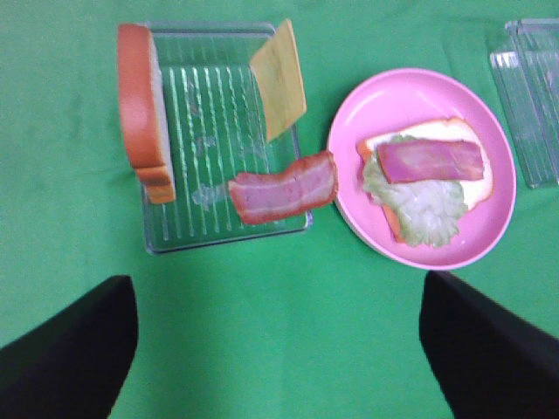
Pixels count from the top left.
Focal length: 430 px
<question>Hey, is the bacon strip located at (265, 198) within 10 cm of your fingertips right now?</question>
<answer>no</answer>
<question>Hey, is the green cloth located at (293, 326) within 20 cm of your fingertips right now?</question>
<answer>no</answer>
